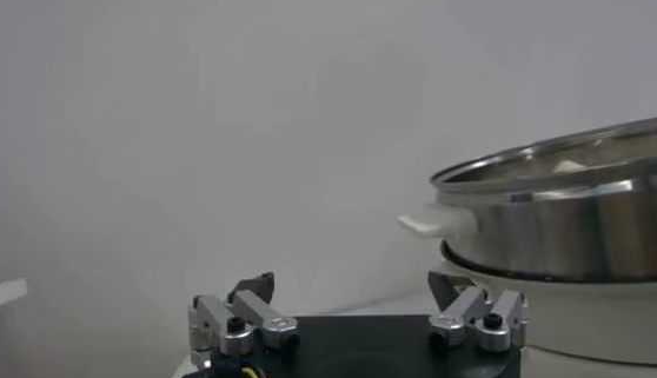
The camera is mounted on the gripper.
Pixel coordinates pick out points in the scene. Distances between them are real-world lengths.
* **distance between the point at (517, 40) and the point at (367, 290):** 49.7cm
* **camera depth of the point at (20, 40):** 61.5cm
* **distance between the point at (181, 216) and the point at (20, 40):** 37.5cm
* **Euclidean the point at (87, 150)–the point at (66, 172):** 5.2cm
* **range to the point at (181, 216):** 65.2cm
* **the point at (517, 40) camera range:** 64.8cm
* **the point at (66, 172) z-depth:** 63.8cm
